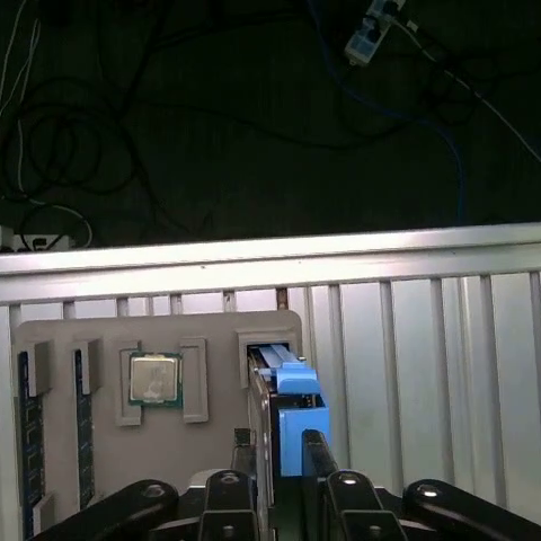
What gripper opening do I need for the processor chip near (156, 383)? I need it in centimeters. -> 3.5 cm
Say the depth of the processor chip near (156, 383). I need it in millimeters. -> 312 mm
